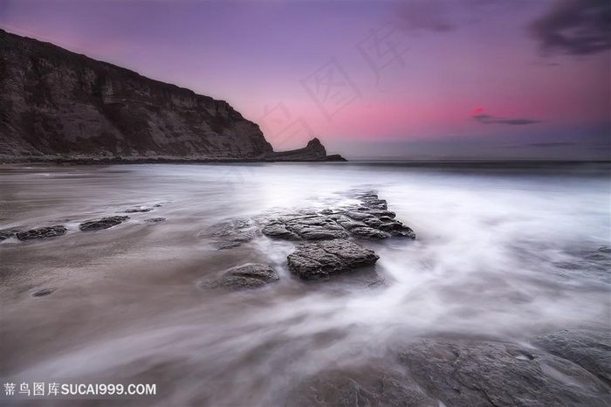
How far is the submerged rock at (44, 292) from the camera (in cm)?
274.2
